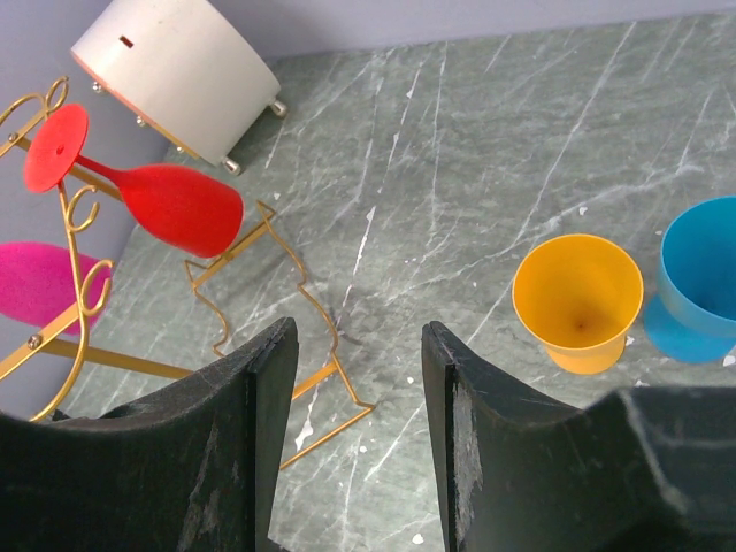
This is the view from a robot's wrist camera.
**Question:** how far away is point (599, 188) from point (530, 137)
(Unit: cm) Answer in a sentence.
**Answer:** Measured in 3D, the distance from point (530, 137) to point (599, 188) is 10.7 centimeters.

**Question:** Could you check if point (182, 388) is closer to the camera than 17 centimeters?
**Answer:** Yes.

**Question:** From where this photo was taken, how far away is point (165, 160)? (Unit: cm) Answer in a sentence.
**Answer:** The range from the camera to point (165, 160) is 87.2 centimeters.

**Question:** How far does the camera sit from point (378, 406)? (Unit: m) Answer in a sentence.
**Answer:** Relative to the camera, point (378, 406) sits at a depth of 0.519 meters.

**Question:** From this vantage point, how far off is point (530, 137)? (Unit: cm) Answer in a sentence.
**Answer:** Point (530, 137) is at a depth of 54.6 centimeters.

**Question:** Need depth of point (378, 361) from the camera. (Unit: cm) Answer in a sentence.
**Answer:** From the lens, point (378, 361) is about 53.7 centimeters away.

